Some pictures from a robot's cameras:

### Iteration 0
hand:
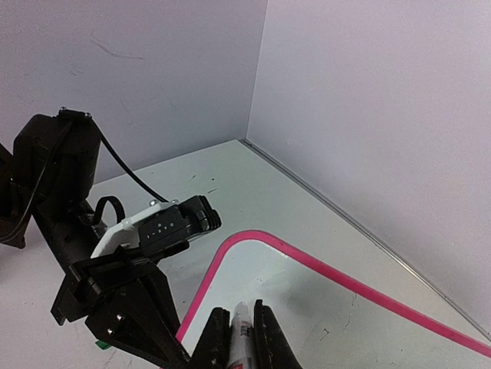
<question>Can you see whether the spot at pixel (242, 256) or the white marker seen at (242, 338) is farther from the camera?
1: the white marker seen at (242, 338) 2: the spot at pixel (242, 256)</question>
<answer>2</answer>
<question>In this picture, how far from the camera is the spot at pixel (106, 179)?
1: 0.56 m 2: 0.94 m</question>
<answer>1</answer>

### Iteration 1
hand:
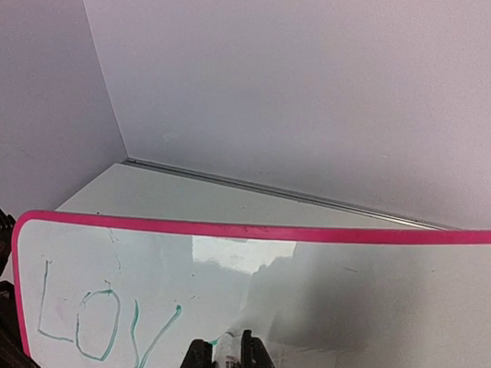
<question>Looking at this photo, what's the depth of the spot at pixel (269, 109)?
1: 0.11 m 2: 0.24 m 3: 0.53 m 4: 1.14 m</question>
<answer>3</answer>
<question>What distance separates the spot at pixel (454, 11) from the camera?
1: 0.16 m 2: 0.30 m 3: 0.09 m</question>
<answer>2</answer>
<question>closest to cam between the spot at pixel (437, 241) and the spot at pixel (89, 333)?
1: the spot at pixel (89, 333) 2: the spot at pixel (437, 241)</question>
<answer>2</answer>

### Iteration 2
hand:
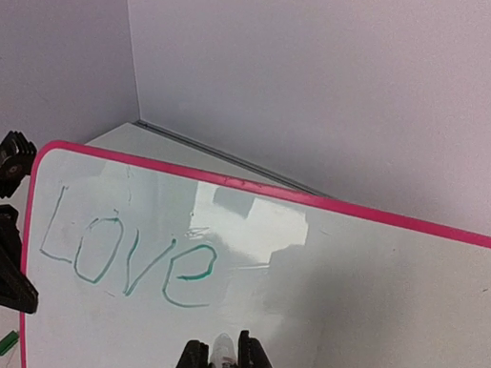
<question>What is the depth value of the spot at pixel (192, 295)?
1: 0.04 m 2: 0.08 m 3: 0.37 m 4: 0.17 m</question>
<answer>4</answer>
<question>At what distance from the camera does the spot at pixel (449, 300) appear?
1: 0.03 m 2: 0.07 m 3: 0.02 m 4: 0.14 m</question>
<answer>4</answer>
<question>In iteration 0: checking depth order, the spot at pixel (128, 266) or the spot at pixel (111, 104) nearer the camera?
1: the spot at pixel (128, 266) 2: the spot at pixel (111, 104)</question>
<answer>1</answer>
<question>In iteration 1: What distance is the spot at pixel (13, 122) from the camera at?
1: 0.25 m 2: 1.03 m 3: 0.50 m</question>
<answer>3</answer>
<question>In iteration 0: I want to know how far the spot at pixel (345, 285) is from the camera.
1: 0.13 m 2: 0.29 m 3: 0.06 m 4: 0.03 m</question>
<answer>1</answer>
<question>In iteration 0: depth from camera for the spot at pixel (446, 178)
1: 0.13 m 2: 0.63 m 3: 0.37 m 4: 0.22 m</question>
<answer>3</answer>
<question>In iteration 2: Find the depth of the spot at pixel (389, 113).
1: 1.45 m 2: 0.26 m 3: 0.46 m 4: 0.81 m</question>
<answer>3</answer>
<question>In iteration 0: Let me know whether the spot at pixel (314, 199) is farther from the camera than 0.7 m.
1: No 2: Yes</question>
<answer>1</answer>
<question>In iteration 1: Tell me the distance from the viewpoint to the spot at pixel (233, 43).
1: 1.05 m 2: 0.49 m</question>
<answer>2</answer>
